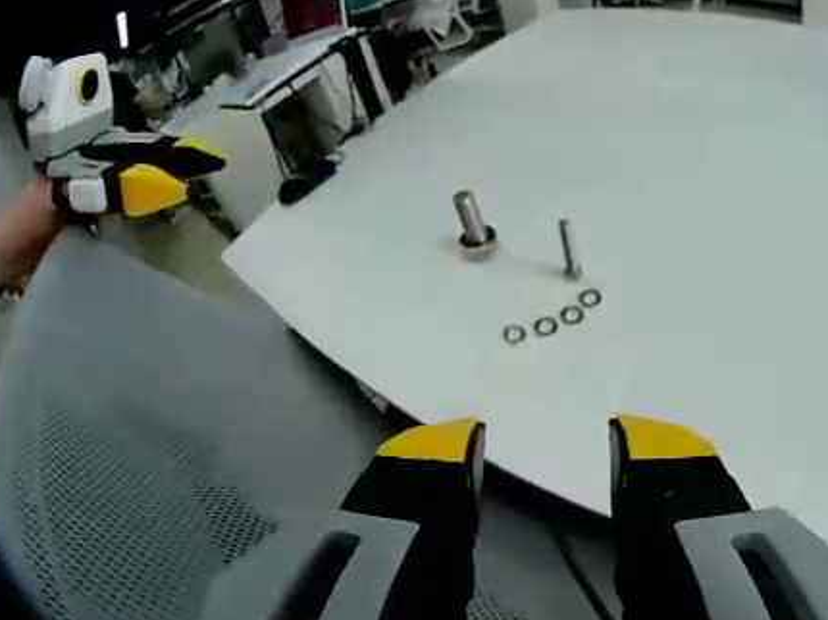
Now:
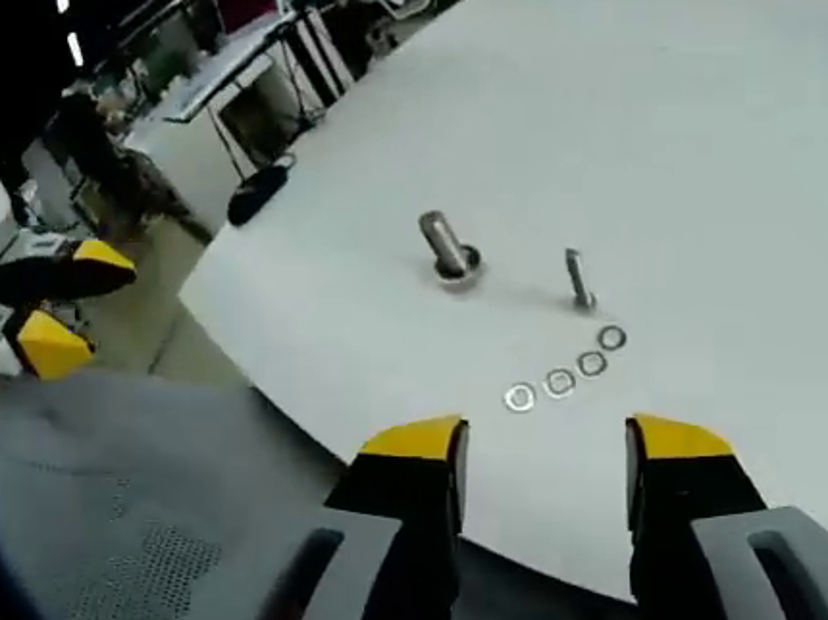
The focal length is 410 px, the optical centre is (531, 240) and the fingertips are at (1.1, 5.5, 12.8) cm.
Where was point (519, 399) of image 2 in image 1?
[512, 337]
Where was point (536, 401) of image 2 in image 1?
[526, 339]
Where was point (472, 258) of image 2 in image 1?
[489, 236]
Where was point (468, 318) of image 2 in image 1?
[480, 282]
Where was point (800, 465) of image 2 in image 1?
[750, 432]
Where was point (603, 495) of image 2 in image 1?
[572, 415]
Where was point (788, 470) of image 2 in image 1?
[745, 435]
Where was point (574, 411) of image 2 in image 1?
[556, 350]
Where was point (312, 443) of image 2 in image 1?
[342, 374]
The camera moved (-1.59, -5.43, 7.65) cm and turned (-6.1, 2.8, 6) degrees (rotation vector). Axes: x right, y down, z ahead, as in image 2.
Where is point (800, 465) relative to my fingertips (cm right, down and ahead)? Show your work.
Same point in image 1: (750, 432)
Lens distortion: too large to triangulate
Estimated depth ≈ 17.0 cm
Right of the camera ≈ 15.4 cm
Down from the camera ≈ 12.9 cm
Offset = (right, down, depth) - fingertips = (15.4, 12.9, 17.0) - (1.1, 5.5, 12.8) = (14.3, 7.4, 4.2) cm
Between the fingers? no
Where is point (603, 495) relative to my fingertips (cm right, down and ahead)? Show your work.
Same point in image 1: (572, 415)
Lens distortion: too large to triangulate
Estimated depth ≈ 19.2 cm
Right of the camera ≈ 4.0 cm
Down from the camera ≈ 14.1 cm
Offset = (right, down, depth) - fingertips = (4.0, 14.1, 19.2) - (1.1, 5.5, 12.8) = (2.9, 8.6, 6.4) cm
Between the fingers? no
